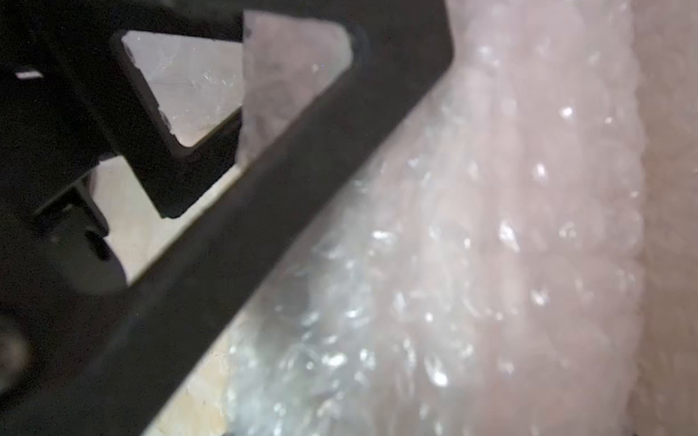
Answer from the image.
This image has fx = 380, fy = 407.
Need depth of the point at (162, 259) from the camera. Looks like 5.1 cm.
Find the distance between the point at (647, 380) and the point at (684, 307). Somewhere around 2.2 cm.
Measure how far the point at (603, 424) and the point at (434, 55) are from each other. Looks like 6.6 cm.
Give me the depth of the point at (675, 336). The depth is 8.8 cm.
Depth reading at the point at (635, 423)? The camera is 9.2 cm from the point at (635, 423).
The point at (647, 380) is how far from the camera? Estimated at 9.1 cm.
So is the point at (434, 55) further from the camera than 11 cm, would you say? no
